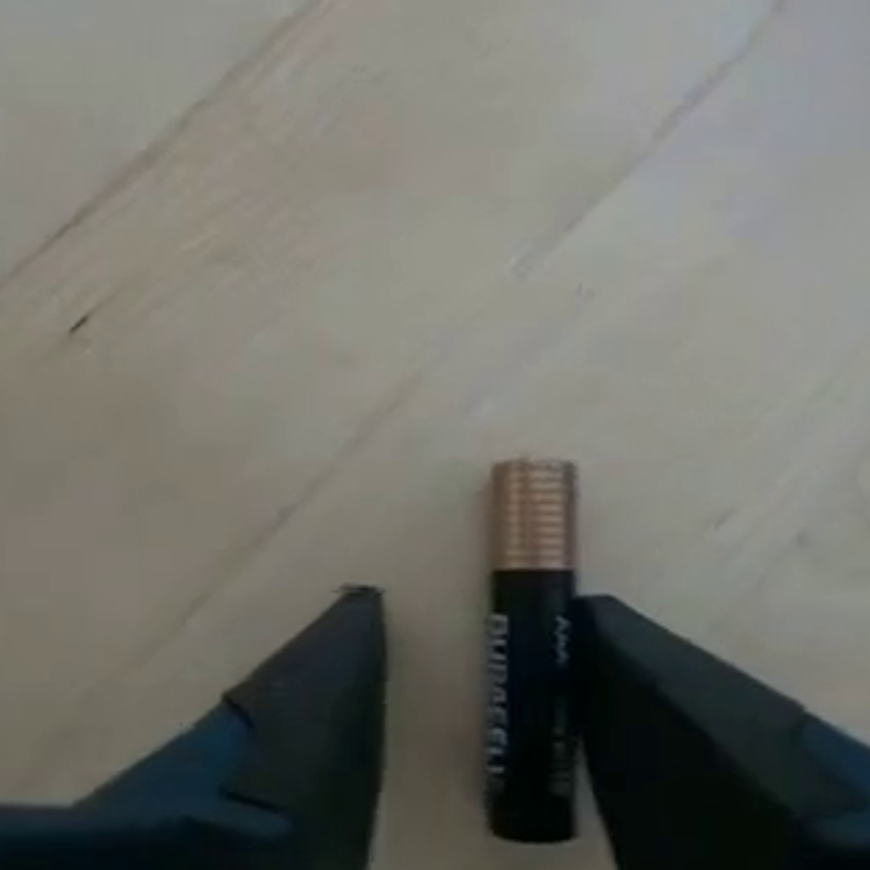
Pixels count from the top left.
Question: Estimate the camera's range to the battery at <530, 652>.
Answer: 9.4 cm.

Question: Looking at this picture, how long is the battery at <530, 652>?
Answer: Roughly 3.9 cm at its longest.

